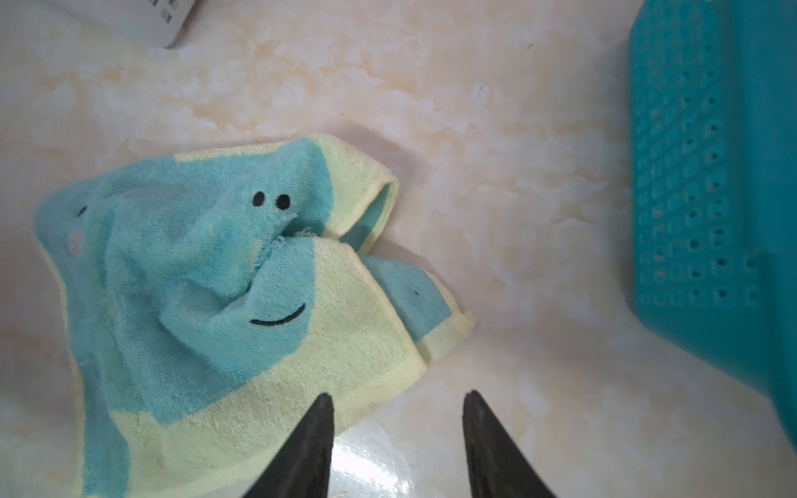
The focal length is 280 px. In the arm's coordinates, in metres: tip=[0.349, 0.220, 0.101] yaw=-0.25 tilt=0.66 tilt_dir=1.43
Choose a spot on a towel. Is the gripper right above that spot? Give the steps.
Towel: at (233, 308)
Going straight down, the gripper lands at: (403, 362)
Error right in the picture ≈ -0.092 m
Error up in the picture ≈ 0.031 m
Picture right, in the arm's axes = (cos(yaw), sin(yaw)) = (cos(-0.25), sin(-0.25)) = (0.969, -0.247)
Picture up, in the arm's axes = (-sin(yaw), cos(yaw)) = (0.247, 0.969)
Move = error right × picture right + error up × picture up = -0.092 × (0.969, -0.247) + 0.031 × (0.247, 0.969) = (-0.081, 0.053) m
New position = tip + move = (0.349, 0.220) + (-0.081, 0.053) = (0.268, 0.273) m
Length of the move = √((-0.081)² + 0.053²) = 0.097 m
Lined up (within 0.02 m)? 0.097 ≥ 0.02, so no
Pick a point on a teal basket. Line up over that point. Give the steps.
Teal basket: at (712, 50)
Going straight down, the gripper lands at: (403, 362)
Error right in the picture ≈ 0.132 m
Error up in the picture ≈ 0.129 m
Picture right, in the arm's axes = (cos(yaw), sin(yaw)) = (cos(-0.25), sin(-0.25)) = (0.969, -0.247)
Picture up, in the arm's axes = (-sin(yaw), cos(yaw)) = (0.247, 0.969)
Move = error right × picture right + error up × picture up = 0.132 × (0.969, -0.247) + 0.129 × (0.247, 0.969) = (0.160, 0.092) m
New position = tip + move = (0.349, 0.220) + (0.160, 0.092) = (0.509, 0.312) m
Length of the move = √(0.160² + 0.092²) = 0.185 m
Lined up before the move (within 0.02 m)? 0.185 ≥ 0.02, so no
